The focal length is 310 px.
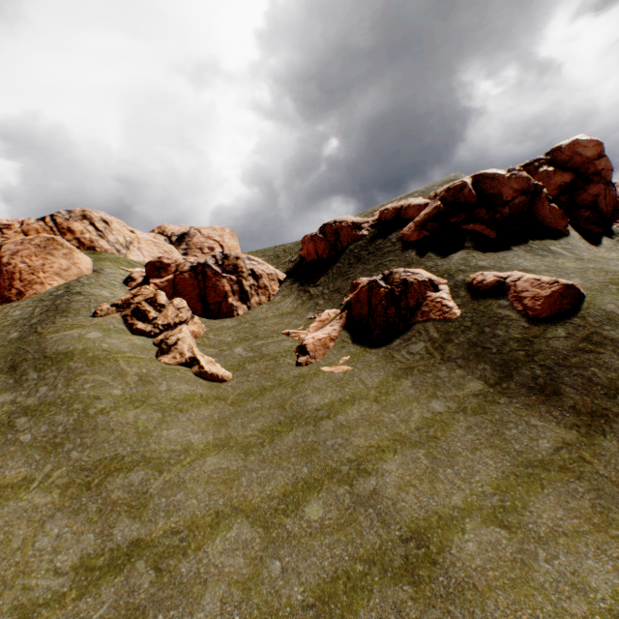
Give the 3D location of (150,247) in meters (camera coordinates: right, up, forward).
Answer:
(-26.86, 10.53, 52.25)

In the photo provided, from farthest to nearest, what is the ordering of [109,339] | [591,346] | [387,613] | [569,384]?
[109,339] → [591,346] → [569,384] → [387,613]

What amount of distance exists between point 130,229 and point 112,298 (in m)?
36.7

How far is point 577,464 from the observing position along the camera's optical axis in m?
9.59

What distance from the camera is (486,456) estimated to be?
1053cm

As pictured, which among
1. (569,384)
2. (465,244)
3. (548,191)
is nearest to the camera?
(569,384)

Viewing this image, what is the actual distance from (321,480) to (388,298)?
1153 centimetres

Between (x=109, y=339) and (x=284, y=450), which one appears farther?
(x=109, y=339)

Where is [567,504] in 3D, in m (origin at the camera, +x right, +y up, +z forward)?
(7.29, -5.51, 8.76)

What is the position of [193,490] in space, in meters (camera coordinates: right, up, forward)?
(-4.00, -6.28, 10.72)

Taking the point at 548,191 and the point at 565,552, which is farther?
the point at 548,191

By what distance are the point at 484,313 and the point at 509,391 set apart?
4.73 meters

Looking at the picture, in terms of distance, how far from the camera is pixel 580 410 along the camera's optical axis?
10.9m

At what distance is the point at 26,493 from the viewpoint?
10383mm

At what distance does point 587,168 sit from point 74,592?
40987 millimetres

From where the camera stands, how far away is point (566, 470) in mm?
9531

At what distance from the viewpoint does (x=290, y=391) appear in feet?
51.4

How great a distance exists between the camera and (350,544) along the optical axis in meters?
8.70

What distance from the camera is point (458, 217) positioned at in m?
23.1

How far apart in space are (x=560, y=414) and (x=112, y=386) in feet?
61.4

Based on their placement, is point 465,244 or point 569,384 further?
point 465,244

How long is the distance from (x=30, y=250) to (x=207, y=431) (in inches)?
967

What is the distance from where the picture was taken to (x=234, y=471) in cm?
1146
